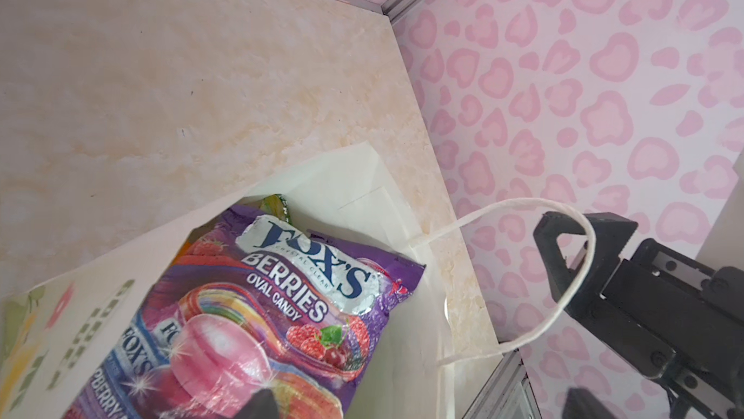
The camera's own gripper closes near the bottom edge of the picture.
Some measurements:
> How far forward, along the gripper's axis, is the purple berry candy packet at <261, 326> from the tips of the jaws? In cm, please. A rough figure will do.
7
> Are you pointing at the purple berry candy packet at <261, 326> closely enough that the miss is under 3.7 centimeters? Yes or no?
No
